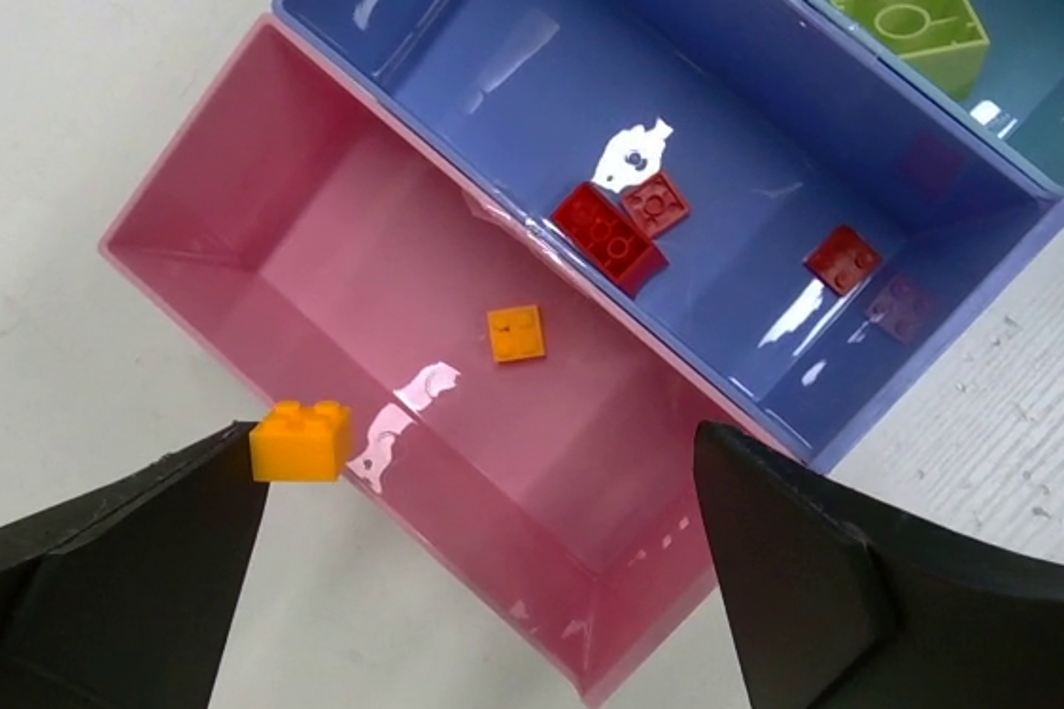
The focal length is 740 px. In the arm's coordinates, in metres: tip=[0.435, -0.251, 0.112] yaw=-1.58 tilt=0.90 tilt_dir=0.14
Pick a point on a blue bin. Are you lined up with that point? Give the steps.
Blue bin: at (564, 40)
Where the gripper would land, going straight down: (537, 407)
Error right in the picture ≈ 0.010 m
Error up in the picture ≈ 0.115 m
Picture right, in the arm's axes = (cos(yaw), sin(yaw)) = (cos(-1.58), sin(-1.58)) = (-0.009, -1.000)
Picture up, in the arm's axes = (-sin(yaw), cos(yaw)) = (1.000, -0.009)
Move = error right × picture right + error up × picture up = 0.010 × (-0.009, -1.000) + 0.115 × (1.000, -0.009) = (0.115, -0.011) m
Target = tip + move = (0.435, -0.251) + (0.115, -0.011) = (0.550, -0.262) m
Length of the move = √(0.115² + (-0.011)²) = 0.116 m
Lined up (within 0.02 m)? 0.116 ≥ 0.02, so no
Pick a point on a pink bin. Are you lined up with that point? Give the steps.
Pink bin: at (329, 258)
Where the gripper would land, going straight down: (537, 407)
Error right in the picture ≈ -0.069 m
Error up in the picture ≈ 0.050 m
Picture right, in the arm's axes = (cos(yaw), sin(yaw)) = (cos(-1.58), sin(-1.58)) = (-0.009, -1.000)
Picture up, in the arm's axes = (-sin(yaw), cos(yaw)) = (1.000, -0.009)
Move = error right × picture right + error up × picture up = -0.069 × (-0.009, -1.000) + 0.050 × (1.000, -0.009) = (0.051, 0.069) m
Target = tip + move = (0.435, -0.251) + (0.051, 0.069) = (0.486, -0.182) m
Length of the move = √(0.051² + 0.069²) = 0.086 m
Lined up (within 0.02 m)? 0.086 ≥ 0.02, so no
